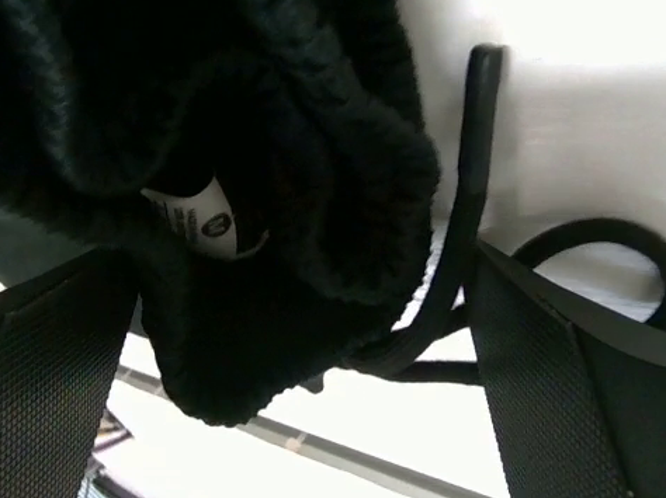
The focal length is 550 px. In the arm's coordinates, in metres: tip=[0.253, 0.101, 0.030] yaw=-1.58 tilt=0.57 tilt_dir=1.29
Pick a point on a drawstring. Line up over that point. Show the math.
Drawstring: at (389, 358)
Spot straight below the gripper: (300, 244)
Offset right in the image ~ 0.032 m
Offset up in the image ~ -0.023 m
Image right, in the arm's axes = (cos(yaw), sin(yaw)) = (cos(-1.58), sin(-1.58)) = (-0.009, -1.000)
Image up, in the arm's axes = (-sin(yaw), cos(yaw)) = (1.000, -0.009)
Move = offset right * image right + offset up * image up = 0.032 * (-0.009, -1.000) + (-0.023) * (1.000, -0.009) = (-0.023, -0.032) m
Goal = tip + move = (0.253, 0.101) + (-0.023, -0.032) = (0.230, 0.069) m
Distance to move = sqrt((-0.023)**2 + (-0.032)**2) = 0.039 m
Lined up already (within 0.02 m)? 0.039 >= 0.02, so no
